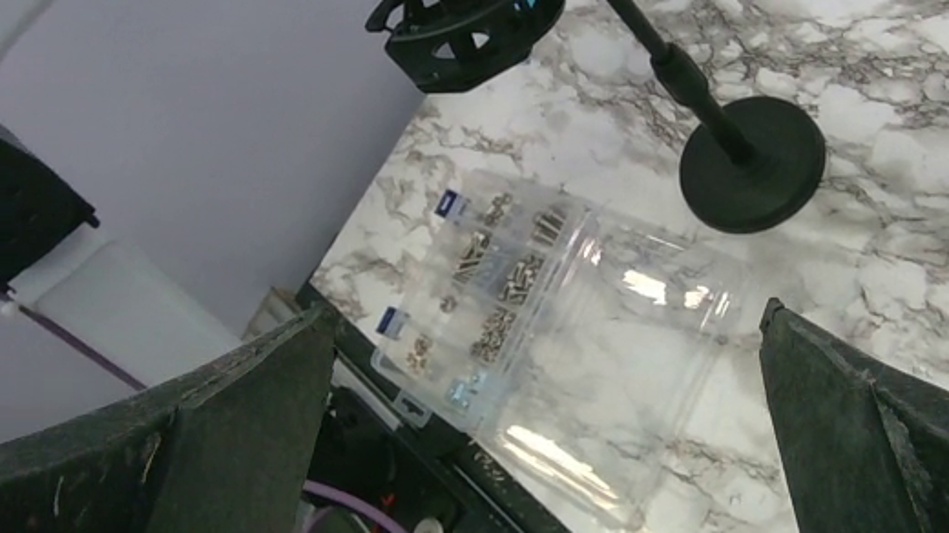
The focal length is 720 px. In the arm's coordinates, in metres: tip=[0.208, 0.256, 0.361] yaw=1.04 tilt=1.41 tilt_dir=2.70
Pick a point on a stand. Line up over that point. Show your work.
Stand: at (754, 156)
Spot straight below the gripper: (881, 519)
Gap right in the picture: about -0.032 m
Gap up in the picture: about 0.249 m
Picture right, in the arm's axes = (cos(yaw), sin(yaw)) = (cos(1.04), sin(1.04)) = (0.506, 0.862)
Picture up, in the arm's axes = (-sin(yaw), cos(yaw)) = (-0.862, 0.506)
Move = gap right * picture right + gap up * picture up = -0.032 * (0.506, 0.862) + 0.249 * (-0.862, 0.506) = (-0.231, 0.098) m
Goal = tip + move = (0.208, 0.256) + (-0.231, 0.098) = (-0.023, 0.354) m
Distance to move = sqrt((-0.231)^2 + 0.098^2) = 0.251 m
Already lined up (within 0.02 m)? 0.251 >= 0.02, so no
